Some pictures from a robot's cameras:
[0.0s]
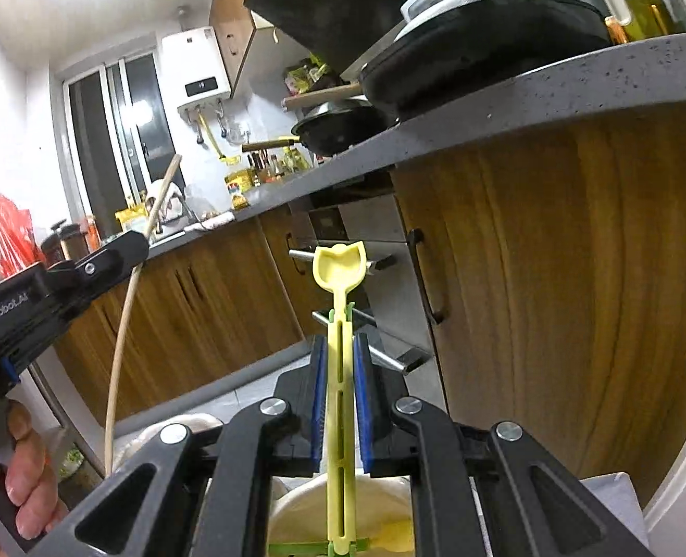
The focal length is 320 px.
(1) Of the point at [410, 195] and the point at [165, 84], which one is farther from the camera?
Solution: Checking the point at [165, 84] against the point at [410, 195], the farther from the camera turns out to be the point at [165, 84].
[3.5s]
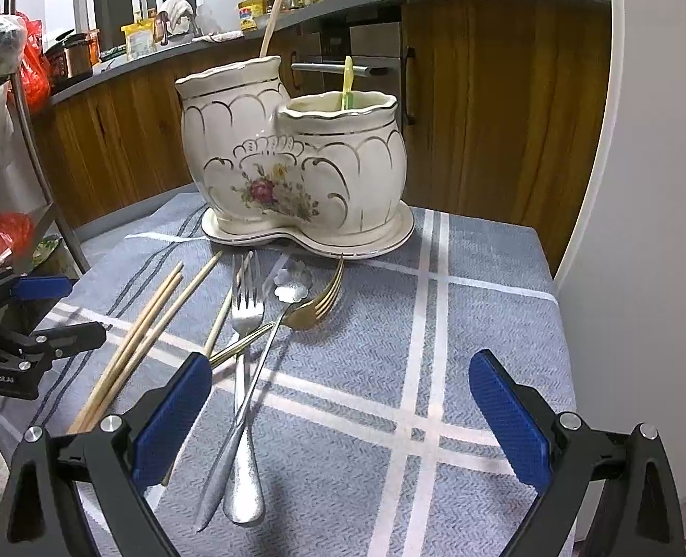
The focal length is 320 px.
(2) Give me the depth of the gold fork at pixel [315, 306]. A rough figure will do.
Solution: From where the picture was taken, the gold fork at pixel [315, 306] is about 19 centimetres away.
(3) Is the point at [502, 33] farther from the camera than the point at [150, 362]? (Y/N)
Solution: Y
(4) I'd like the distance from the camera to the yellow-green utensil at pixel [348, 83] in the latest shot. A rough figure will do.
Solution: Looking through the camera, the yellow-green utensil at pixel [348, 83] in the latest shot is about 21 centimetres away.
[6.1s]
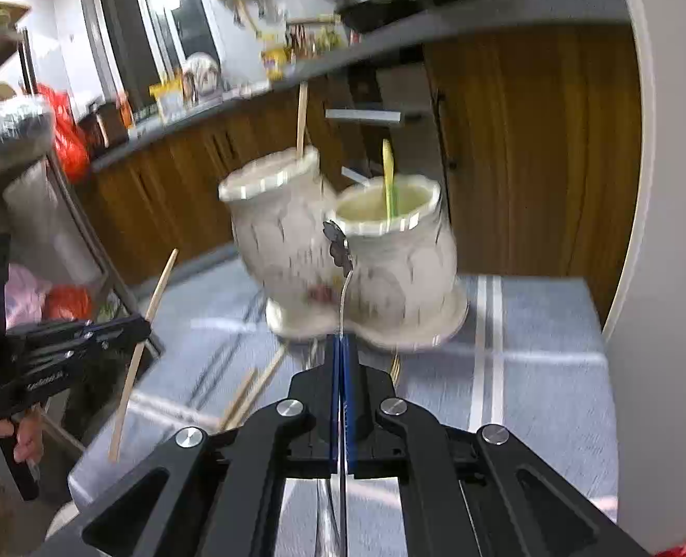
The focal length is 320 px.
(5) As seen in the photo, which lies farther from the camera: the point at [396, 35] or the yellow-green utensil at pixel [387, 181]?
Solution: As for the point at [396, 35] and the yellow-green utensil at pixel [387, 181], the farther away is the point at [396, 35].
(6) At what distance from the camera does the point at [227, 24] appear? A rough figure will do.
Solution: The photo places the point at [227, 24] at a depth of 142 centimetres.
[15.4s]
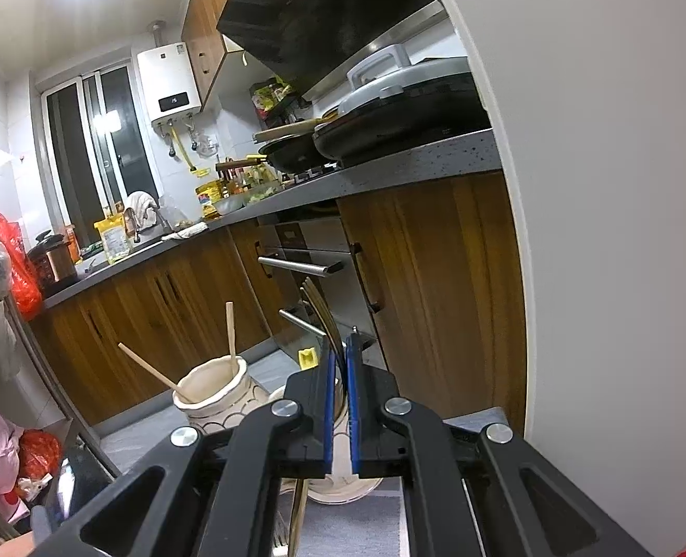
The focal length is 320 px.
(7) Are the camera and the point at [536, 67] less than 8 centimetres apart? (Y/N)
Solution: N
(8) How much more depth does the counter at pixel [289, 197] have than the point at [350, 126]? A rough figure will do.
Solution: The front-to-back separation from the point at [350, 126] back to the counter at pixel [289, 197] is 32 centimetres.
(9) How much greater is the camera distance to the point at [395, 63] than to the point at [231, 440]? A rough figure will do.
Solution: The difference in camera distance, the point at [395, 63] minus the point at [231, 440], is 34 centimetres.
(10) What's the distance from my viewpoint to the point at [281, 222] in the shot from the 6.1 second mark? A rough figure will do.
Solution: Relative to the camera, the point at [281, 222] in the shot from the 6.1 second mark sits at a depth of 22 centimetres.
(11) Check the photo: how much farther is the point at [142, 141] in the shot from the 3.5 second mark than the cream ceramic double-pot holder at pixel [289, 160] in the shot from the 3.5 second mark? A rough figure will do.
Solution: Seen from the camera, the point at [142, 141] in the shot from the 3.5 second mark lies further off than the cream ceramic double-pot holder at pixel [289, 160] in the shot from the 3.5 second mark by about 99 centimetres.
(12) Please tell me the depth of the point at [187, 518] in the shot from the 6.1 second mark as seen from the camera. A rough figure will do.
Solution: The point at [187, 518] in the shot from the 6.1 second mark sits 5 centimetres from the camera.
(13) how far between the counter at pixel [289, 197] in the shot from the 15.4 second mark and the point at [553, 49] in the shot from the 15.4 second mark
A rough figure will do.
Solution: The counter at pixel [289, 197] in the shot from the 15.4 second mark and the point at [553, 49] in the shot from the 15.4 second mark sit about 65 centimetres from each other.
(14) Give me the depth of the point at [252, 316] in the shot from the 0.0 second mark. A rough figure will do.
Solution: In camera coordinates, the point at [252, 316] in the shot from the 0.0 second mark has a depth of 145 centimetres.
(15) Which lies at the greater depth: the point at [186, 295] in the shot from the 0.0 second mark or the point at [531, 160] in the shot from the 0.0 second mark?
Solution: Comparing the point at [531, 160] in the shot from the 0.0 second mark and the point at [186, 295] in the shot from the 0.0 second mark, the more distant object is the point at [186, 295] in the shot from the 0.0 second mark.
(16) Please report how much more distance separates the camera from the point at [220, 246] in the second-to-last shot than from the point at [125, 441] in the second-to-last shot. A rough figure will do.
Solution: The distance from the camera to the point at [220, 246] in the second-to-last shot minus the distance to the point at [125, 441] in the second-to-last shot comes out to 134 centimetres.
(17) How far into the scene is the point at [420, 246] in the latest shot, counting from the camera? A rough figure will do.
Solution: The point at [420, 246] in the latest shot sits 47 centimetres from the camera.
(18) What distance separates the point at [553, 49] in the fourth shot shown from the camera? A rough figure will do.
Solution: The distance between the lens and the point at [553, 49] in the fourth shot shown is 12 centimetres.
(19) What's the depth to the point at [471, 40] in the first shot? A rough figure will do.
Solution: The point at [471, 40] in the first shot has a depth from the camera of 20 centimetres.
